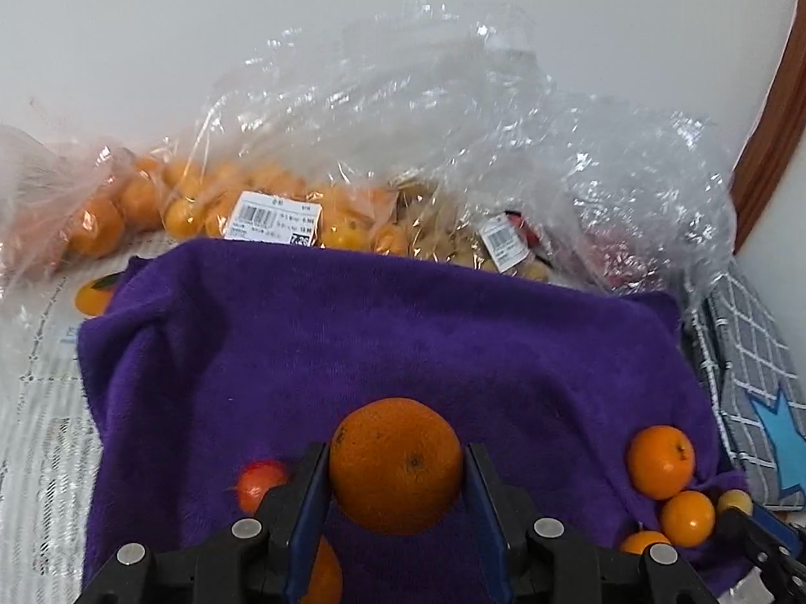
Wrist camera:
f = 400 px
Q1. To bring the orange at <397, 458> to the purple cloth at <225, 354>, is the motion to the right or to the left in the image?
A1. Left.

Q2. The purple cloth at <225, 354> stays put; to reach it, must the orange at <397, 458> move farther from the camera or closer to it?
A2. Farther.

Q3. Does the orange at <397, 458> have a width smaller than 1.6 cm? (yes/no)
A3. No.

